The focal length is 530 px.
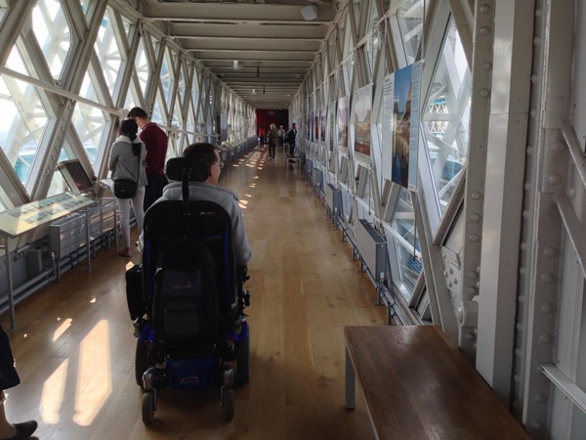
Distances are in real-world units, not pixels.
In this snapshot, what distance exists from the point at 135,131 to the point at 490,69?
389cm

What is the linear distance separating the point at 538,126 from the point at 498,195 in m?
0.30

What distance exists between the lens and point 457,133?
285cm

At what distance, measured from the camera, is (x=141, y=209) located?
5.66m

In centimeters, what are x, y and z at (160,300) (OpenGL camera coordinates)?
(-60, -37, -243)

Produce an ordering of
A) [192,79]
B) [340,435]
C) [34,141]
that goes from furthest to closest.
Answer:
1. [192,79]
2. [34,141]
3. [340,435]

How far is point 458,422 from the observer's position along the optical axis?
1746 mm

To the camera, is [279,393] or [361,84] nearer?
[279,393]

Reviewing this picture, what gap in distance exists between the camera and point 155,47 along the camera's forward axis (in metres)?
9.14

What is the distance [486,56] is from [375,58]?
2729 millimetres

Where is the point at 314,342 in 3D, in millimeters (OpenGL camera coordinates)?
(146, -815, -3539)

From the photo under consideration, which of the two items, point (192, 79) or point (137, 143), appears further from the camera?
point (192, 79)

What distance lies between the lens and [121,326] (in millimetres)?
3791

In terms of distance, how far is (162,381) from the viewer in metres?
2.62

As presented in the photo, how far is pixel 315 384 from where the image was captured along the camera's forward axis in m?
2.97

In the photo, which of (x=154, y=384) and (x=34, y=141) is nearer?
(x=154, y=384)

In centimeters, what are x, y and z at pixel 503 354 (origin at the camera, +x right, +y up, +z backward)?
(77, -49, -194)

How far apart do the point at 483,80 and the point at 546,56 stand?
49 cm

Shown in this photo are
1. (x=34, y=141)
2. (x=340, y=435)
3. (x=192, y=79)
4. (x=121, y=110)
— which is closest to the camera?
(x=340, y=435)

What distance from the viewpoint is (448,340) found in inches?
94.6

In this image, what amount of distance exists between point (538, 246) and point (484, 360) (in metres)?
0.58

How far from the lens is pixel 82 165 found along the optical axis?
18.9 feet

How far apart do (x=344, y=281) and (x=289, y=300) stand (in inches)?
30.3
